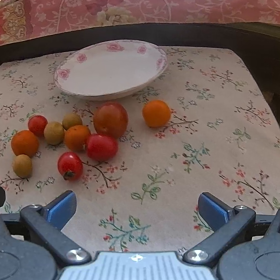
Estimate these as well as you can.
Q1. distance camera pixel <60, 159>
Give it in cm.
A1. Approximately 20cm.

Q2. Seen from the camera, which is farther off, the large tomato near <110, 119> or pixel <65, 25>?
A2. The farther one is pixel <65, 25>.

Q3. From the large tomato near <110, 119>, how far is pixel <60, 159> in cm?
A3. Straight line: 7cm.

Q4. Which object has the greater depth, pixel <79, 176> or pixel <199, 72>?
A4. Pixel <199, 72>, I'd say.

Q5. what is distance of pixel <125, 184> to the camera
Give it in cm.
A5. Roughly 20cm from the viewpoint.

